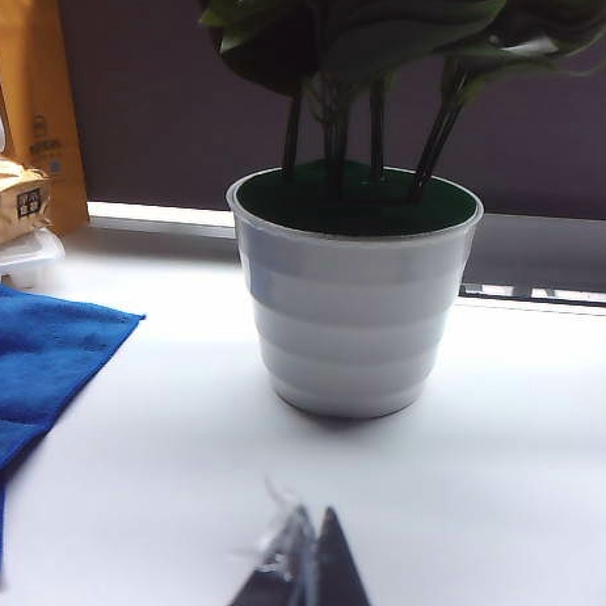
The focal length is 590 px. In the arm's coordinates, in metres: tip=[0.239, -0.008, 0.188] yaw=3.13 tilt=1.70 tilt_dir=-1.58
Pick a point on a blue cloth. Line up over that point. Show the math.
Blue cloth: at (4, 383)
Spot straight below the gripper: below the picture
Offset right in the picture ≈ -0.226 m
Offset up in the picture ≈ 0.262 m
Picture right, in the arm's axes = (cos(yaw), sin(yaw)) = (cos(3.13), sin(3.13)) = (-1.000, 0.012)
Picture up, in the arm's axes = (-sin(yaw), cos(yaw)) = (-0.012, -1.000)
Move = offset right × picture right + offset up × picture up = -0.226 × (-1.000, 0.012) + 0.262 × (-0.012, -1.000) = (0.223, -0.265) m
Target = tip + move = (0.239, -0.008) + (0.223, -0.265) = (0.462, -0.273) m
Distance to move = √(0.223² + (-0.265)²) = 0.346 m
Already lined up (within 0.02 m)? 0.346 ≥ 0.02, so no
